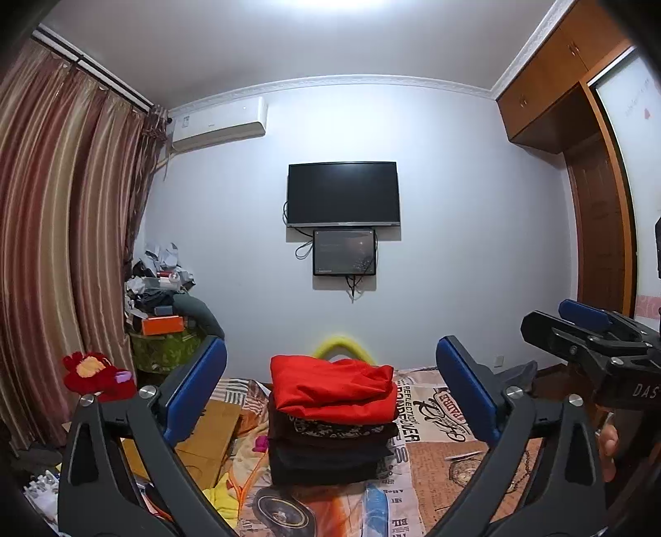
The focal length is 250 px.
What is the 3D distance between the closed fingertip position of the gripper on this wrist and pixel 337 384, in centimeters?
28.7

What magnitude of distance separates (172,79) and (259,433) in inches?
92.71

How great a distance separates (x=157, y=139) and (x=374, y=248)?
6.672ft

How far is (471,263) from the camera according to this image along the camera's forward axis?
1.57 metres

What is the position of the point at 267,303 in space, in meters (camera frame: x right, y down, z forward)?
(-0.424, 0.261, 1.658)

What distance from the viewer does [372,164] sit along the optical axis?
159.2 centimetres

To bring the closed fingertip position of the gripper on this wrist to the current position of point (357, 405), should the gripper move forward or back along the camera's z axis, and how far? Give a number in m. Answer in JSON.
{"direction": "forward", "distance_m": 0.225}

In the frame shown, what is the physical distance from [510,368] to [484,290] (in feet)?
2.37

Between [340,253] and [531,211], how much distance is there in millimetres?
1614

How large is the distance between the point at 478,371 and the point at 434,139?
194.8 centimetres

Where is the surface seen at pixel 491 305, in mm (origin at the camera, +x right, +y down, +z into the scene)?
(1163, 292, 1545)

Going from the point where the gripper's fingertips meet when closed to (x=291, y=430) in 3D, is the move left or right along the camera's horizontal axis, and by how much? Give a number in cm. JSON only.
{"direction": "left", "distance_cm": 6.5}

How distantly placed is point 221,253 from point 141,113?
151.2cm

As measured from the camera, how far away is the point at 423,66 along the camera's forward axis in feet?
4.71

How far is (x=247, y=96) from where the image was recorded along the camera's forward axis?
1694 mm

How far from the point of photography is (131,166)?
1411 mm

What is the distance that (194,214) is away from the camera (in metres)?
1.71

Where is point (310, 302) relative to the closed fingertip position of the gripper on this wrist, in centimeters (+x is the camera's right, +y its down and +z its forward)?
(-13.2, 21.3, 151.0)

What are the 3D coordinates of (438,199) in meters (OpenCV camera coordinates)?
(0.749, -0.452, 1.599)

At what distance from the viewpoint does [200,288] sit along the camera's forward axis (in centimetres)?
168.8

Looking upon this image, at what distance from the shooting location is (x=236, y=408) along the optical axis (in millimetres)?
851

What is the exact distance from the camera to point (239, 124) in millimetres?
1572
